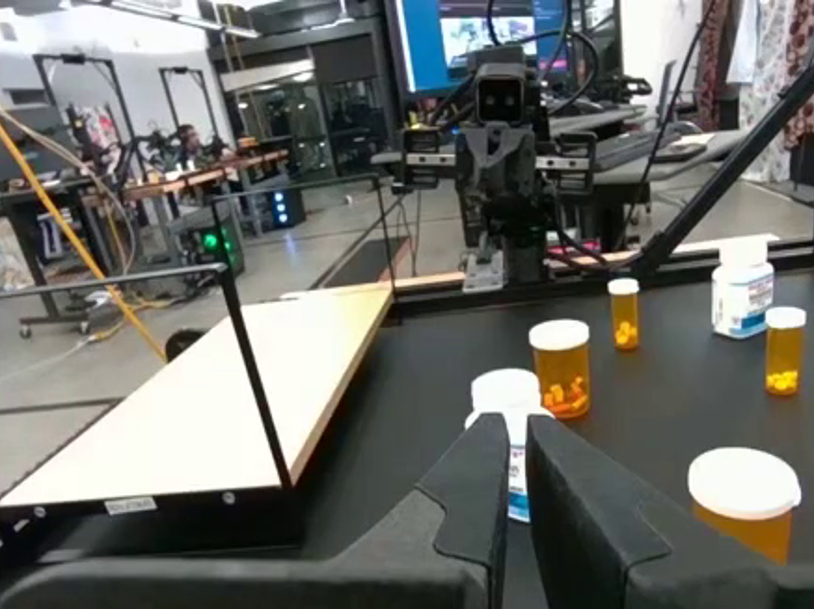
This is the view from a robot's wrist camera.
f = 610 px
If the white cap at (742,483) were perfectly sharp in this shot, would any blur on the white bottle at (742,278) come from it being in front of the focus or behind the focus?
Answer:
Behind the focus
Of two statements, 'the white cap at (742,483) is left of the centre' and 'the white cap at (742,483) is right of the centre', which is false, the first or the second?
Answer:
The first
